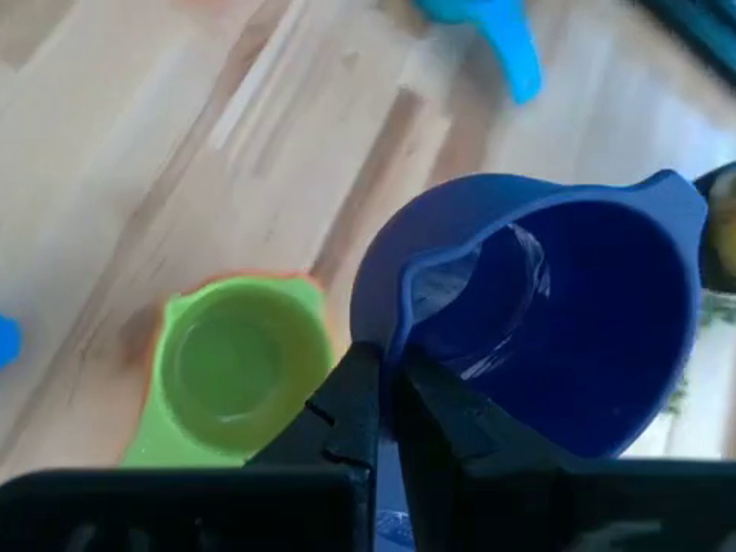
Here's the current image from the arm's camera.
Which is more close to camera, the green cup at pixel (227, 361) or the purple cup at pixel (558, 331)?

The purple cup.

Depth comparison between point (321, 341) and point (486, 226): which is farther?

Point (321, 341).

Please report the distance between the lens and point (469, 241).

0.093 m.

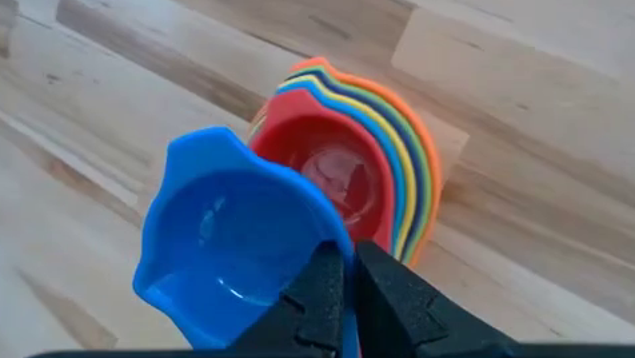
Which is more close to camera, the blue cup at pixel (223, 243) or point (178, 19)?

The blue cup at pixel (223, 243).

Depth comparison between point (278, 201) and point (594, 131): which is farther?

Point (594, 131).

Please report the distance between the lens and point (112, 263).

0.297 m.

